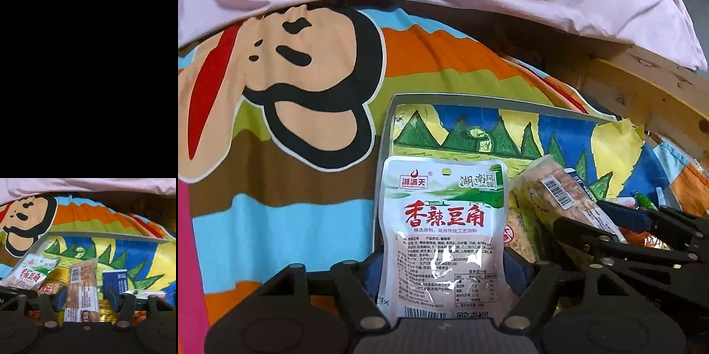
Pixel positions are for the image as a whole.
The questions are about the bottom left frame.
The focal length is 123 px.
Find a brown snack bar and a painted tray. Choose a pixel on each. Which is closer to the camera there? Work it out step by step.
Brown snack bar: at (81, 290), depth ≈ 11.8 cm
Painted tray: at (118, 237), depth ≈ 26.1 cm
Comparison: 11.8 < 26.1
Answer: brown snack bar
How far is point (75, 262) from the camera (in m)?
0.255
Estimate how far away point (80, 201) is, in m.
0.382
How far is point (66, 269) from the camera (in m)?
0.243
